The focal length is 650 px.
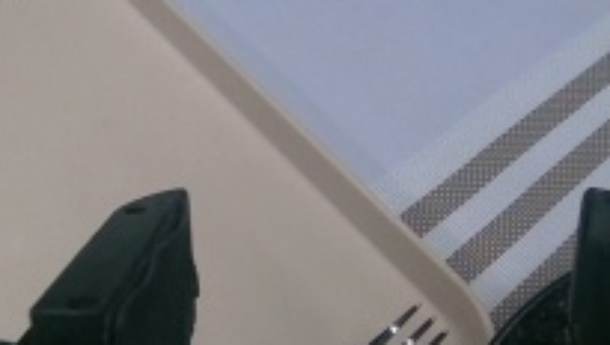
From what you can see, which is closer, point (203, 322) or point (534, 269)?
point (203, 322)

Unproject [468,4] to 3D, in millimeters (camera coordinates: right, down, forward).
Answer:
(75, -76, 295)

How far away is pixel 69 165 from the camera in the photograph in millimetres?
228

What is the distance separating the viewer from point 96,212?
0.718ft

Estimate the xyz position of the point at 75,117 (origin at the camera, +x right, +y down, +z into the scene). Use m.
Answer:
(-0.083, -0.020, 0.240)

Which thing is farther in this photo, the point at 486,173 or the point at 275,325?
the point at 486,173

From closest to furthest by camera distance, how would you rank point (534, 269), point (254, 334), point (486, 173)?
point (254, 334) < point (534, 269) < point (486, 173)

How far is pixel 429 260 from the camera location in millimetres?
205

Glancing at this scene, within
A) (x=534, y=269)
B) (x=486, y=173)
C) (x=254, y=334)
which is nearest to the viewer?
(x=254, y=334)

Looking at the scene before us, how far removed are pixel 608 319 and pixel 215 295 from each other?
0.458 ft

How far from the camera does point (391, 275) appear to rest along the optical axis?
212 millimetres

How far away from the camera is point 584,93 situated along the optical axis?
0.268m

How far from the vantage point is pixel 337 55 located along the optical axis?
271mm

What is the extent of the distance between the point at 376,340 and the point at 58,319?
0.145 metres

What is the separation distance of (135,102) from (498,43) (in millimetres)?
156

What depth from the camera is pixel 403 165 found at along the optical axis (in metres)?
0.242

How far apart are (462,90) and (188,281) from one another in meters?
0.195

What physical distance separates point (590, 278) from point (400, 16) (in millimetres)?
214

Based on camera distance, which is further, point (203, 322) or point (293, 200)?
point (293, 200)

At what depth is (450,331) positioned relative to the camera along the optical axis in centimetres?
20.1

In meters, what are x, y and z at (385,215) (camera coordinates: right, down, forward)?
(0.027, 0.014, 0.213)

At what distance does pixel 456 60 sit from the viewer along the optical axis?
0.900 ft
